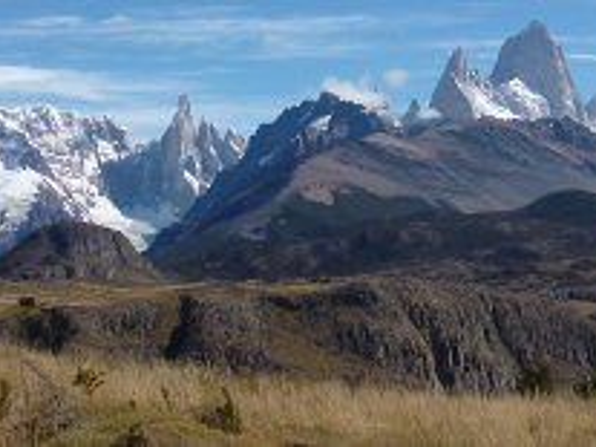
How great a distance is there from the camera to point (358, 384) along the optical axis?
24.5 metres

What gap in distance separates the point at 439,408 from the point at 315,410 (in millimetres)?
1788

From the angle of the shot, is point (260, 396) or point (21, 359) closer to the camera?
point (260, 396)

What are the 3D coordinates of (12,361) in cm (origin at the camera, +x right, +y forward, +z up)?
(-413, 2372, -201)

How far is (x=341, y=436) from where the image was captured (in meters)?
16.7

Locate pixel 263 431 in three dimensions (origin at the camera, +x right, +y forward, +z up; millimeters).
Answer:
(-356, 16837, -2175)

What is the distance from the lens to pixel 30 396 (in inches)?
736

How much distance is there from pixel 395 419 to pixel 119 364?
25.5 ft

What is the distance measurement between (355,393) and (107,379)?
3.27 meters

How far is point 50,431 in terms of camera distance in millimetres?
15656

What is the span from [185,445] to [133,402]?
3.40 m

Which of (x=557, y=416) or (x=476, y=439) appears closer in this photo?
(x=476, y=439)

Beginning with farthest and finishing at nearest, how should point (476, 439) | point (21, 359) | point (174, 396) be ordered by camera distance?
point (21, 359)
point (174, 396)
point (476, 439)

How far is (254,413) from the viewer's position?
18088 millimetres

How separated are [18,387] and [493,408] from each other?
5.84 m

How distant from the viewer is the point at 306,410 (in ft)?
60.6

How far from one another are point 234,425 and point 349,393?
16.3ft

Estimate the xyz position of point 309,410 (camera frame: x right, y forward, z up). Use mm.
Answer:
(138, 18533, -2167)

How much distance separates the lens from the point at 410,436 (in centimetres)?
1635

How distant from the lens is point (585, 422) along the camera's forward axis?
18705 mm

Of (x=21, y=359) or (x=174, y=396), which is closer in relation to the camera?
(x=174, y=396)

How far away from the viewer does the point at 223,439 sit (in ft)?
49.6

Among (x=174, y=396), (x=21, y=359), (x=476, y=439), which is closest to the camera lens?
(x=476, y=439)
